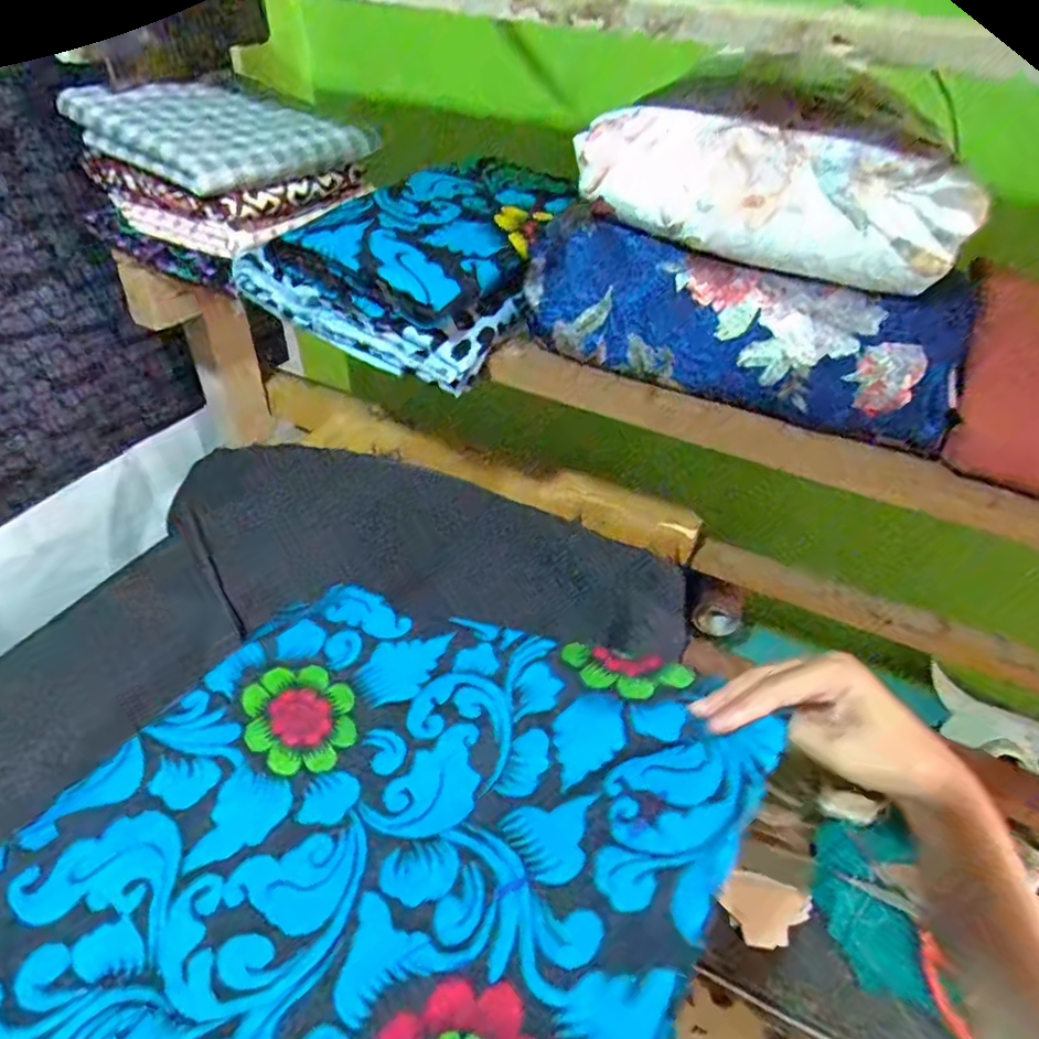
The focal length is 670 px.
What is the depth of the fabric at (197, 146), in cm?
56.9
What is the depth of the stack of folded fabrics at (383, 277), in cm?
55.2
